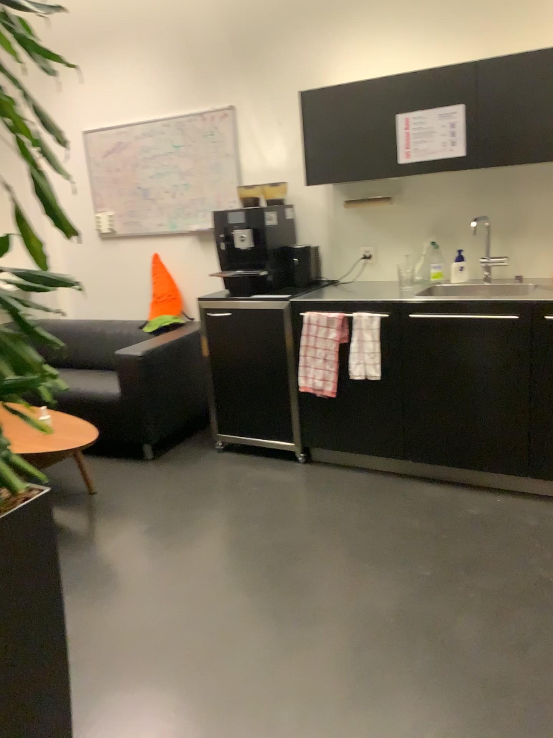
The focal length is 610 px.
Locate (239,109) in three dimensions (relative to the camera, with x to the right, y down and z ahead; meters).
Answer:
(-0.21, -1.46, 3.57)

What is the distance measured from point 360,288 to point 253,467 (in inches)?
44.7

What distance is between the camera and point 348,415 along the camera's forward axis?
3086mm

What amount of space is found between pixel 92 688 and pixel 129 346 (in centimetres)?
188

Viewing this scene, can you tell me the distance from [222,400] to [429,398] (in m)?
1.22

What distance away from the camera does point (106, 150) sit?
409cm

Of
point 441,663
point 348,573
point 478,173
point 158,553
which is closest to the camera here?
point 441,663

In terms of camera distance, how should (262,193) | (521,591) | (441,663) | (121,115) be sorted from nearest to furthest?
1. (441,663)
2. (521,591)
3. (262,193)
4. (121,115)

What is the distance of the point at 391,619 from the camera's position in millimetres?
2025

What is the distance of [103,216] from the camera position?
13.9 ft

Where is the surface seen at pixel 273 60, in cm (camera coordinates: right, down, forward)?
(-1, -168, 344)

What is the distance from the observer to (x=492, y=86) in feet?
8.66

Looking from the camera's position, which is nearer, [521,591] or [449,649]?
[449,649]

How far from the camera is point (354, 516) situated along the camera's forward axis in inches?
107

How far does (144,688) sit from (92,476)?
1.68 m

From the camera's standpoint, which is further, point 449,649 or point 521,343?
point 521,343

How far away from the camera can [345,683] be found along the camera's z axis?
1780 mm

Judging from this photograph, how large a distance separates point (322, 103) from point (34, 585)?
98.9 inches

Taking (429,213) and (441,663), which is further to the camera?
(429,213)

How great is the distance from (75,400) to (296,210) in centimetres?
171

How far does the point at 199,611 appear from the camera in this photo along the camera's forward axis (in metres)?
2.16

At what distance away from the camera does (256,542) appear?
2.57 metres

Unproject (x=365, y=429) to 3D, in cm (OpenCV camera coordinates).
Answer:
(45, 34, 306)
